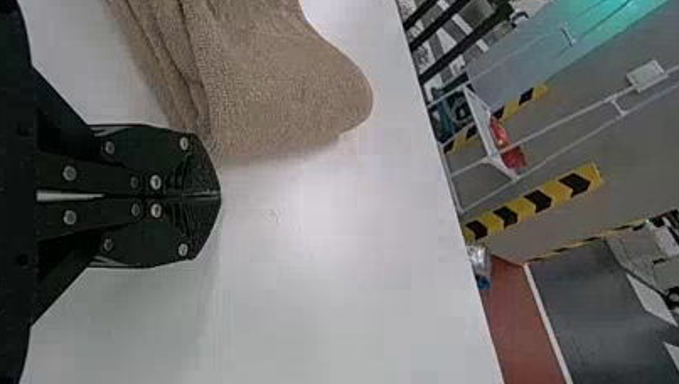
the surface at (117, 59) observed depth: 0.23 m.
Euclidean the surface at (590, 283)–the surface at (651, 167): 2.63 m.
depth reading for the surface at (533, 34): 2.27 m.
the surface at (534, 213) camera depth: 1.96 m.
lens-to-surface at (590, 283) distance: 3.80 m.
